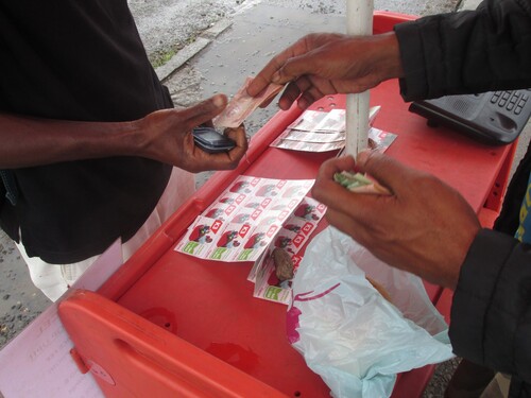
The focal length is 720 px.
Question: Could you estimate how far the mobile phone at pixel 211,140 is from the camera, in inches?
Answer: 36.0

Question: Guess how far the banknote at pixel 244,105 is from the lens. Report lengths in inches.
Answer: 37.1

Question: how far away is the spot at 29,87 from the camera in this shot
Report lengths in inches.
Answer: 34.0

